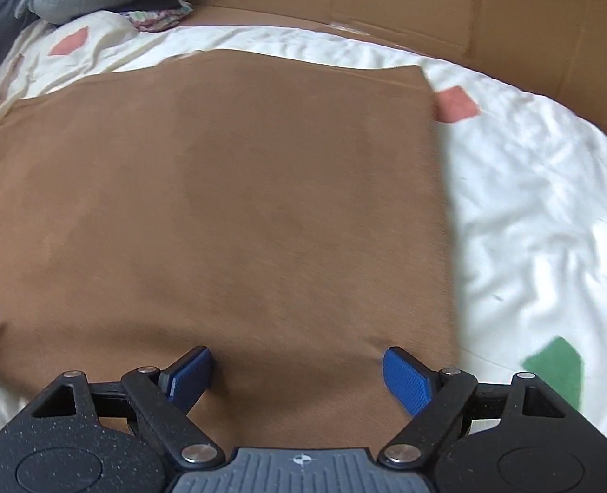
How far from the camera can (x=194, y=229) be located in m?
0.21

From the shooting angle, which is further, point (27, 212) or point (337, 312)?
point (27, 212)

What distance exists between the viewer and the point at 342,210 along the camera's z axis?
8.41 inches

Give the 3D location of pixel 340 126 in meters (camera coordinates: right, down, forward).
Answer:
(0.028, -0.094, 0.257)

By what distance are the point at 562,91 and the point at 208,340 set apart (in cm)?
43.1

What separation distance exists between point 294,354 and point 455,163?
18.5 cm

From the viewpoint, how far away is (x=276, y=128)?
263mm

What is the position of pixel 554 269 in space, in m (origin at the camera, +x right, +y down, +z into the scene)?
(0.169, 0.012, 0.188)

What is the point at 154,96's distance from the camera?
31.7cm

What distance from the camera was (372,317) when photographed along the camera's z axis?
176mm

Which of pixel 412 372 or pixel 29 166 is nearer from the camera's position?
pixel 412 372

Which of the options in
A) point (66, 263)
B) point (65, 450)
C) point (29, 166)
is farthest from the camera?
point (29, 166)

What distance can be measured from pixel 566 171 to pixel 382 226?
0.624ft

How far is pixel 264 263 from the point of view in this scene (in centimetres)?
19.8

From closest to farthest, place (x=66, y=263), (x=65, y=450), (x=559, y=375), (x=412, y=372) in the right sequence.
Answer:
(x=65, y=450)
(x=412, y=372)
(x=559, y=375)
(x=66, y=263)

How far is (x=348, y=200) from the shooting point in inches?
8.51

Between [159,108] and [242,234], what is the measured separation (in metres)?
0.19

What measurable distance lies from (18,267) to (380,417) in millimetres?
286

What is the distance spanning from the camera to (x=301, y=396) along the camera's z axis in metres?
0.15

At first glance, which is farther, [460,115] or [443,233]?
[460,115]

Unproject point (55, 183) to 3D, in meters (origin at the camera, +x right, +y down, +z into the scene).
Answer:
(-0.235, -0.065, 0.263)

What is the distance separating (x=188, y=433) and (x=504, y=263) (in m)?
0.20

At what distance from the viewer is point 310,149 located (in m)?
0.24
